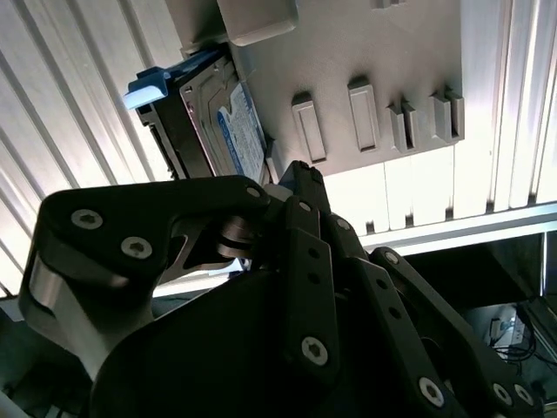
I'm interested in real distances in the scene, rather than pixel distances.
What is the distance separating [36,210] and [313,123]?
29.7 cm

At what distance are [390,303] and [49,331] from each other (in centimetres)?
8.4

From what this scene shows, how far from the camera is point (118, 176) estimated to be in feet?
1.089

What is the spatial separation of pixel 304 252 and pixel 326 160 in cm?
21.8

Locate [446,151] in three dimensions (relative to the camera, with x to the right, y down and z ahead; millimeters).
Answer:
(154, -50, 311)

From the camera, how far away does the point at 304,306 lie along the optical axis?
0.076 m

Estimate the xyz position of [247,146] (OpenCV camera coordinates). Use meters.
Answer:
(-0.020, -0.040, 0.229)

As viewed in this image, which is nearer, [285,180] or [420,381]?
[420,381]

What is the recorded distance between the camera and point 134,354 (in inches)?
2.39

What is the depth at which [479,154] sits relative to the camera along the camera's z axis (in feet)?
1.020

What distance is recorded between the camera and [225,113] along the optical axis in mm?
193

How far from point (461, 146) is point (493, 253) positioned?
1.110 metres

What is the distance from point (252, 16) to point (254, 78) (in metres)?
0.146

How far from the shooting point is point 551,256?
1.181 meters

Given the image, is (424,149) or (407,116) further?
(424,149)

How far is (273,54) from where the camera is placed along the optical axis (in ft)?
0.878

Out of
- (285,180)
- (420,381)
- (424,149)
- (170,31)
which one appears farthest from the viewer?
(424,149)

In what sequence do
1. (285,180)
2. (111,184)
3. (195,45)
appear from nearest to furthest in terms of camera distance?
(285,180) < (195,45) < (111,184)

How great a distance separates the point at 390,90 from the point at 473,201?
14.7cm

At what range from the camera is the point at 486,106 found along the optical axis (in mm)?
288

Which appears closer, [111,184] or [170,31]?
[170,31]

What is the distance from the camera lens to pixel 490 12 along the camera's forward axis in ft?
0.830

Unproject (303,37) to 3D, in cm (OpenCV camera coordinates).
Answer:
(1.9, -12.9, 26.1)
